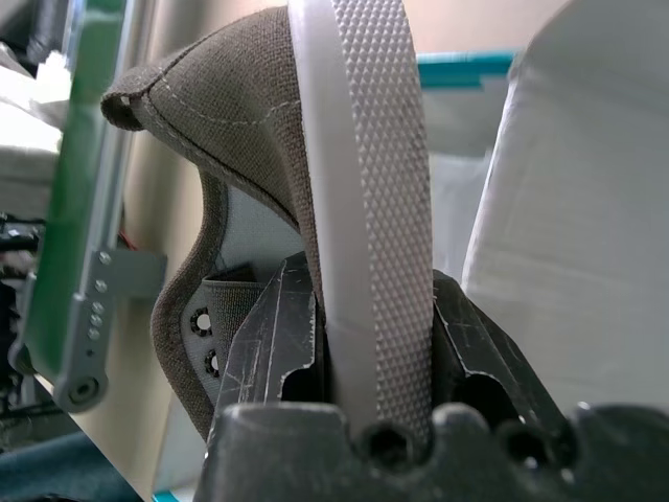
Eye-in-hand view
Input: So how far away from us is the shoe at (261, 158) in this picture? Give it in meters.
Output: 0.083 meters from the camera.
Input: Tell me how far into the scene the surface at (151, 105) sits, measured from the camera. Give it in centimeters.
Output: 8.9 centimeters from the camera.
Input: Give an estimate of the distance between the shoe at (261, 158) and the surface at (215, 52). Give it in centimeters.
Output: roughly 2.4 centimeters
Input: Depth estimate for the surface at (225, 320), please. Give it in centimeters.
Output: I'd estimate 12.0 centimeters.
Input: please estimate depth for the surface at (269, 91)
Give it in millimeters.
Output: 74 millimeters or so.
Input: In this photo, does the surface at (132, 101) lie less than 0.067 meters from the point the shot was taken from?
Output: no
